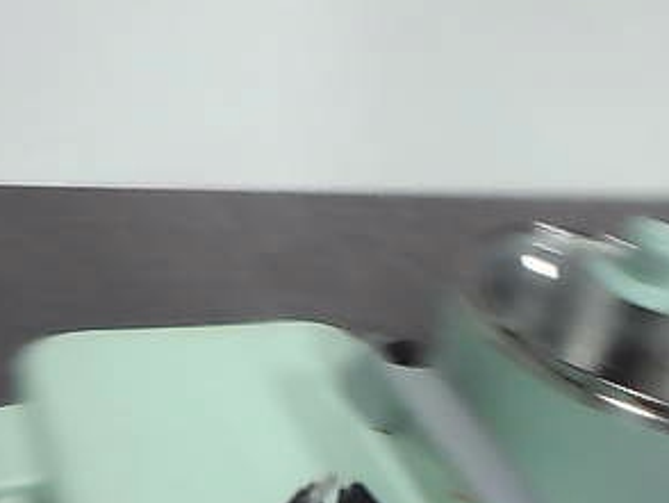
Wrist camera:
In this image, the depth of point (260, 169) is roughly 33.6in.
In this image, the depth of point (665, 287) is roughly 17.8in.
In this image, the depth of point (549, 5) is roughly 35.0in.
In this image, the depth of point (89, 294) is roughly 25.7in.
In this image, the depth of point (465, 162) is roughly 37.1in.
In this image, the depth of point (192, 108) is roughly 31.4in.
